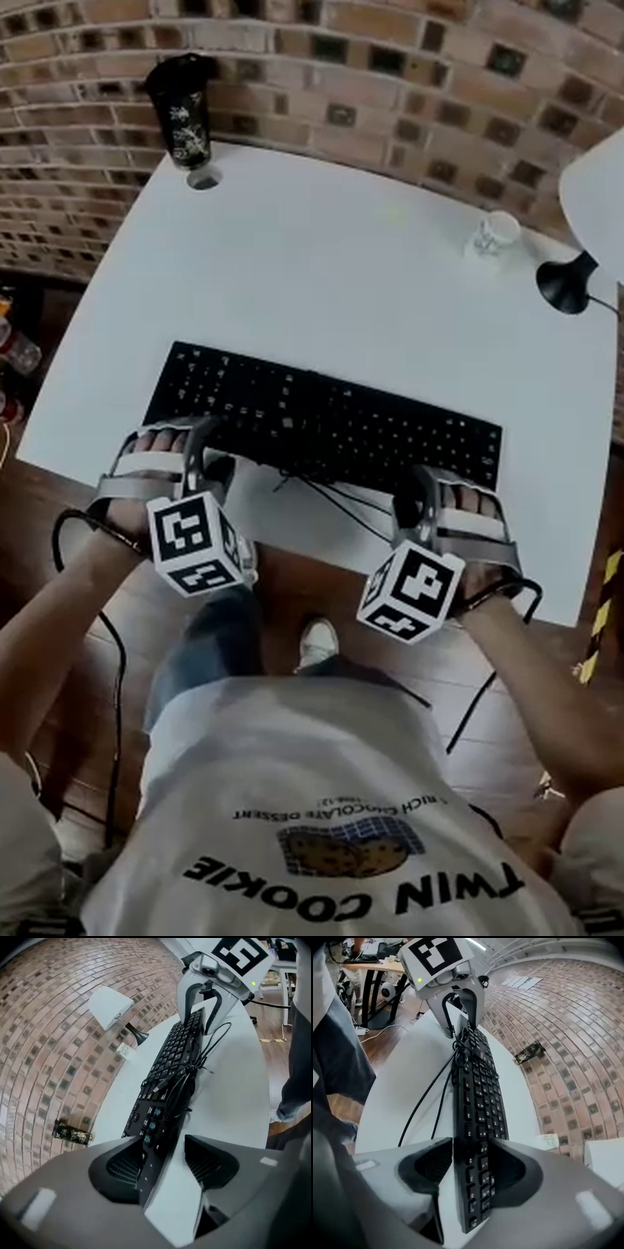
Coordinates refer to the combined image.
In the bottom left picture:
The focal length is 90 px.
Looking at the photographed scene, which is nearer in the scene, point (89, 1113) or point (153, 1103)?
point (153, 1103)

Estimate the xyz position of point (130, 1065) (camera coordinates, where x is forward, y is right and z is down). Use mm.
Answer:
(427, -123, -133)

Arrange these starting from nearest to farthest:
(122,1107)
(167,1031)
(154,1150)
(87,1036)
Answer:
(154,1150)
(122,1107)
(167,1031)
(87,1036)

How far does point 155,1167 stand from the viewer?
10.8cm

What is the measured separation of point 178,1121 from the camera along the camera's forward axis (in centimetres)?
12.0

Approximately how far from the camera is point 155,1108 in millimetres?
131

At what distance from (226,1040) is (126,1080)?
1.150ft

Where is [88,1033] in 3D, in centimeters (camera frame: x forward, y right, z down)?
(40.2, -38.0, -33.2)

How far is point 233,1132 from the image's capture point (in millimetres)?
77

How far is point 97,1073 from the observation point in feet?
1.532

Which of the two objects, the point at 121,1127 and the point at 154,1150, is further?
the point at 121,1127

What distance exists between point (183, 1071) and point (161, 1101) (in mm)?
55

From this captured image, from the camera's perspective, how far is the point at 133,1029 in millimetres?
459

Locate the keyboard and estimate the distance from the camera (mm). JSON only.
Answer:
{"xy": [172, 1065], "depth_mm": 139}

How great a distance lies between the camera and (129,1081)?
337 millimetres

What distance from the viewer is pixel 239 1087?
90 mm

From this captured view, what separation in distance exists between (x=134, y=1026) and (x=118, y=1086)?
1.568 ft

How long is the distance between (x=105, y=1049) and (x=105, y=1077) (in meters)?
0.170
